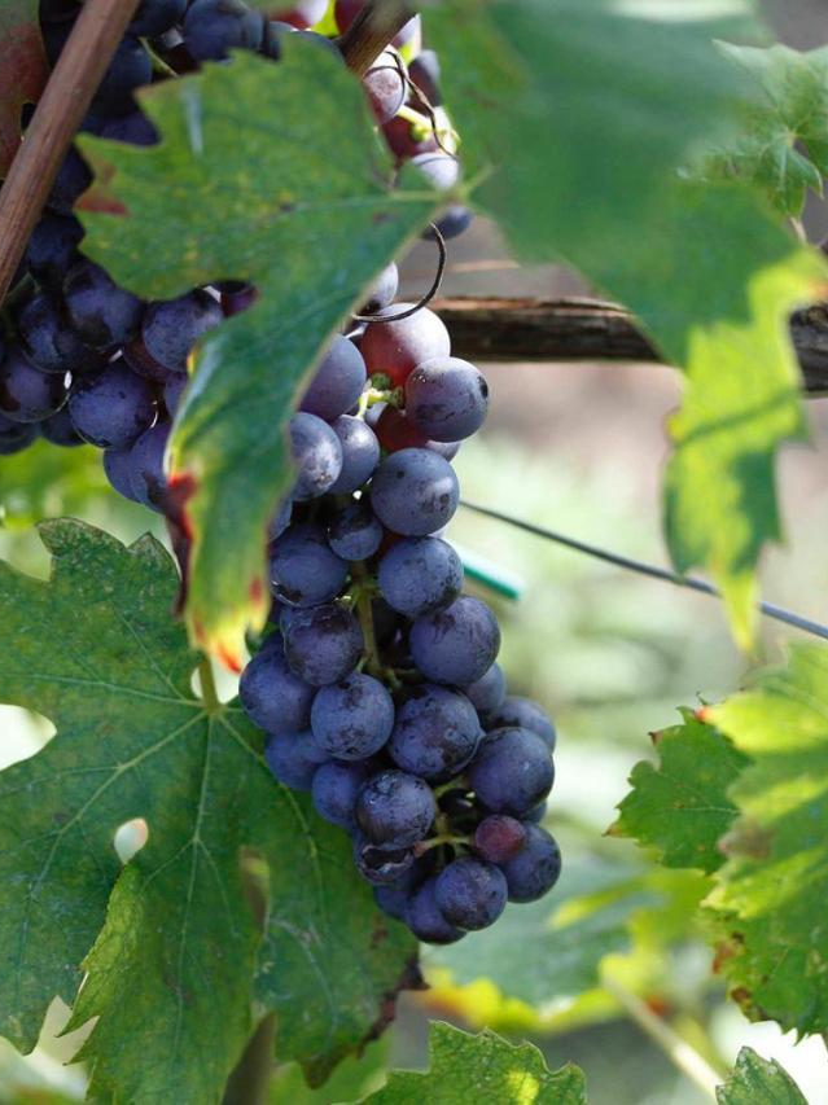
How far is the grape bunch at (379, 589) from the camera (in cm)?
96.9
